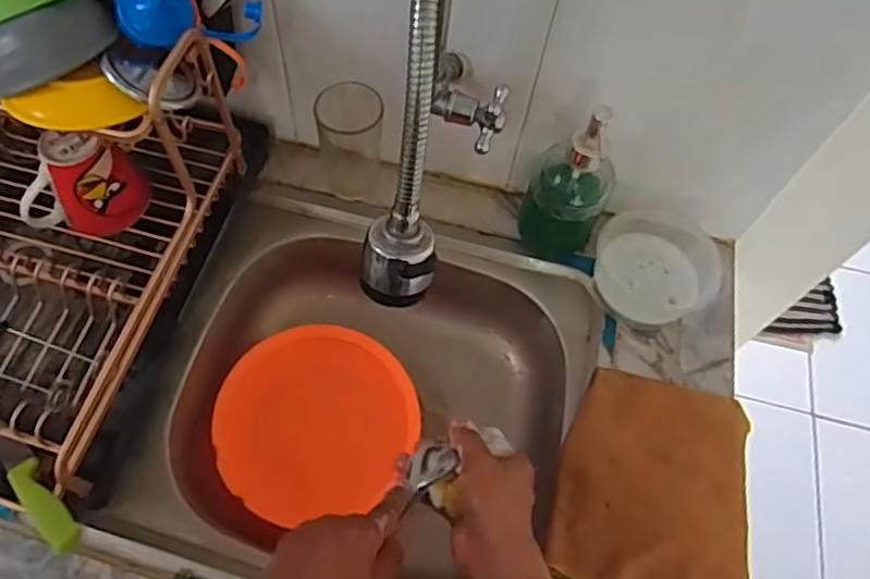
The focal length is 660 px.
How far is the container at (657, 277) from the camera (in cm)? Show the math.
Endpoints: (593, 270), (722, 270)
Physical size ≈ 13.1 cm
Size in the image = 722 − 593 = 129 px
Depth = focal length × physical size / size in the image = 660 × 13.1 / 129 = 67.0 cm
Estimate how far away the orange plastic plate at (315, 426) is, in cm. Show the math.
Endpoints: (210, 426), (421, 426)
Physical size ≈ 22.4 cm
Size in the image = 421 − 210 = 211 px
Depth = focal length × physical size / size in the image = 660 × 22.4 / 211 = 70.1 cm
